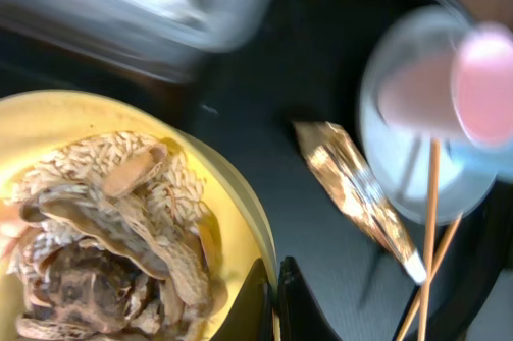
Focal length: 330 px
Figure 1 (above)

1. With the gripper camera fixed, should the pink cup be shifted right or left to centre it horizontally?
left
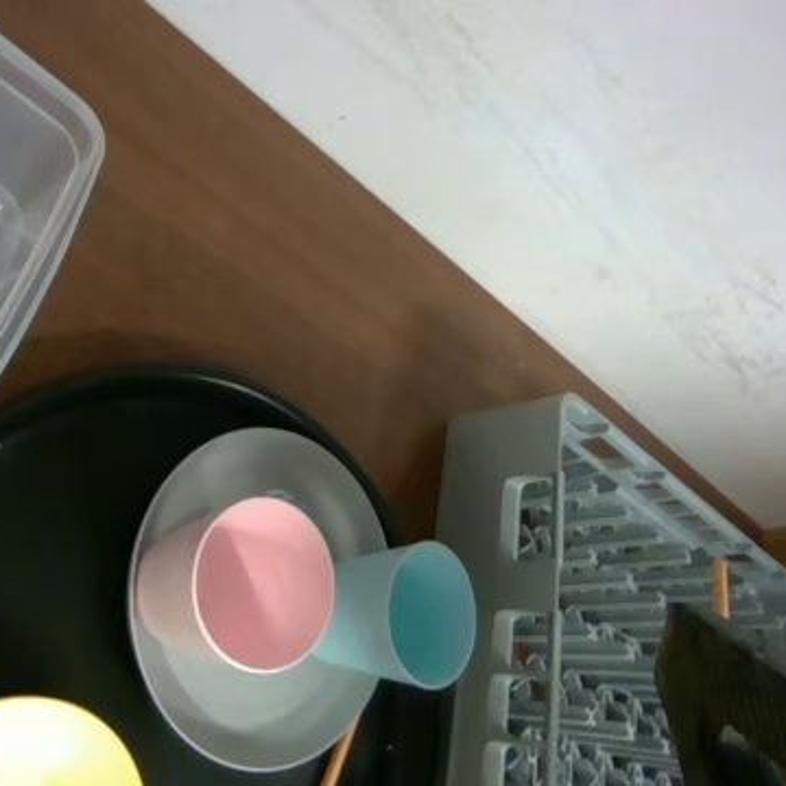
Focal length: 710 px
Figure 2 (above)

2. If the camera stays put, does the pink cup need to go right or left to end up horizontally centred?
right
